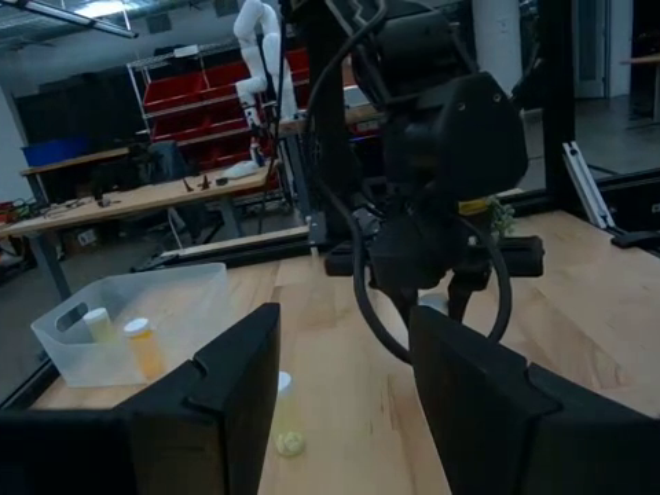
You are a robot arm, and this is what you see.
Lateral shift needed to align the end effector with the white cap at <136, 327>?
left 19.5 centimeters
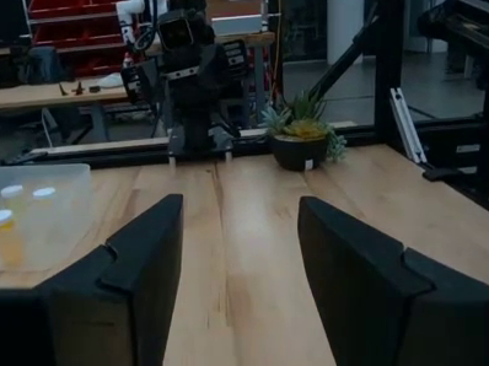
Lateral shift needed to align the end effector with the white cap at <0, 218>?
left 24.9 centimeters
